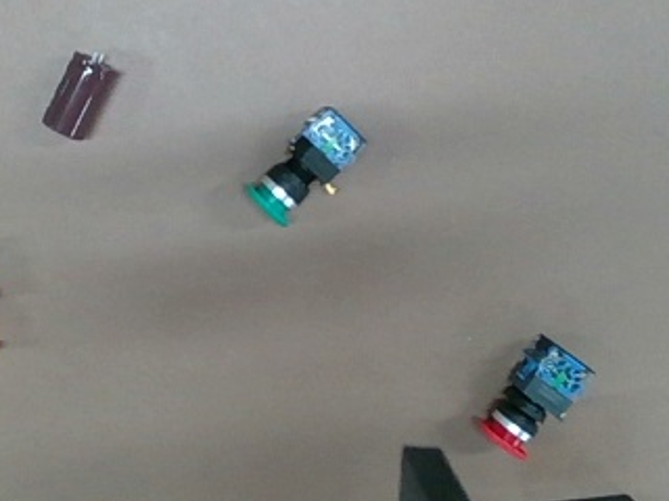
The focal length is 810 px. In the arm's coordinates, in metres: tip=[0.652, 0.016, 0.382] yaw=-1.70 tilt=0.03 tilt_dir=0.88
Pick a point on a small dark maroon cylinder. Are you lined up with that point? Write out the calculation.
Small dark maroon cylinder: pixel (88, 80)
Spot straight below the gripper: (215, 200)
Offset right in the picture ≈ -0.078 m
Offset up in the picture ≈ 0.082 m
Picture right, in the arm's axes = (cos(yaw), sin(yaw)) = (cos(-1.70), sin(-1.70)) = (-0.129, -0.992)
Picture up, in the arm's axes = (-sin(yaw), cos(yaw)) = (0.992, -0.129)
Move = offset right × picture right + offset up × picture up = -0.078 × (-0.129, -0.992) + 0.082 × (0.992, -0.129) = (0.091, 0.067) m
Goal = tip + move = (0.652, 0.016) + (0.091, 0.067) = (0.743, 0.083) m
Distance to move = √(0.091² + 0.067²) = 0.113 m
Lined up (within 0.02 m)? 0.113 ≥ 0.02, so no
